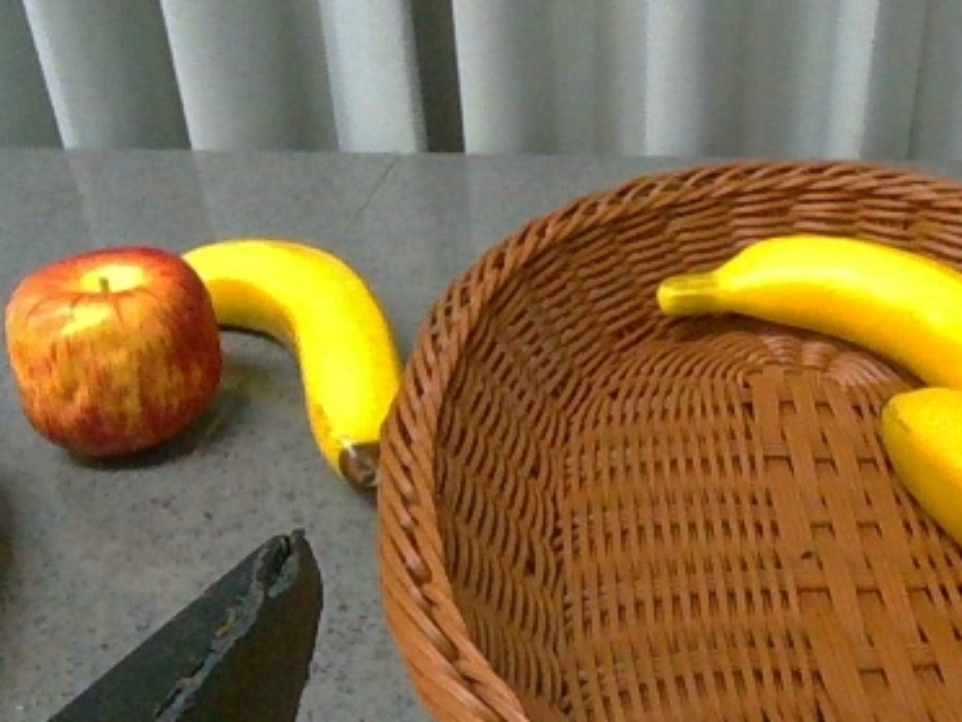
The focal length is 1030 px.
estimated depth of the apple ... 33.7 cm
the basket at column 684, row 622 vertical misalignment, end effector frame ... 14.4 cm down
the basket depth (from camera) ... 28.4 cm
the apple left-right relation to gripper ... Left
